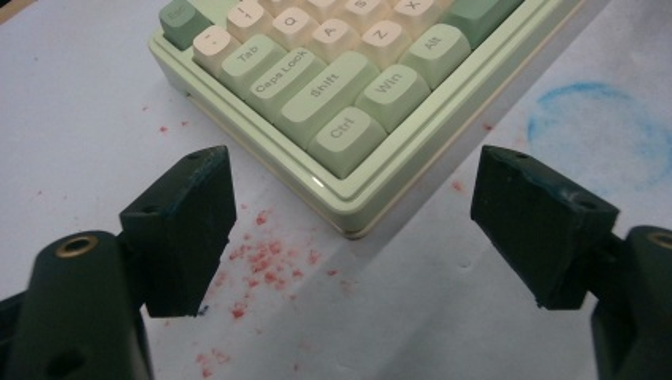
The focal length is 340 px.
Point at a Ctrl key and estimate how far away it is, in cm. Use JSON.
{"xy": [354, 133], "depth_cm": 11.2}
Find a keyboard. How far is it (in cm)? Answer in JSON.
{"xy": [346, 84], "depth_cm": 12.1}
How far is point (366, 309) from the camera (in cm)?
11.4
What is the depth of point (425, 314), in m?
0.109
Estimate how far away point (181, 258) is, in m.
0.074
